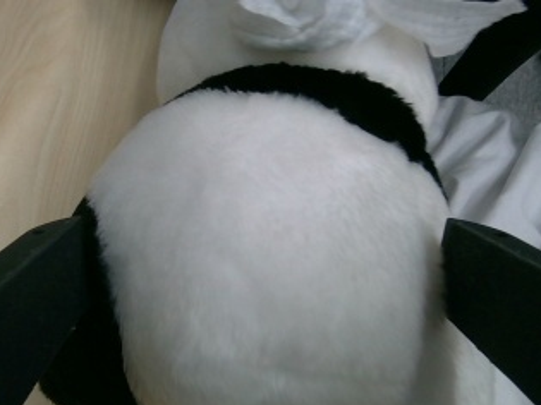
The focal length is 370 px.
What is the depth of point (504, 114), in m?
0.343
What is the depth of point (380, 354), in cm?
9.4
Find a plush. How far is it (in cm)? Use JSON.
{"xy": [265, 196], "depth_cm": 9.9}
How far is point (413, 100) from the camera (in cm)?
13.1
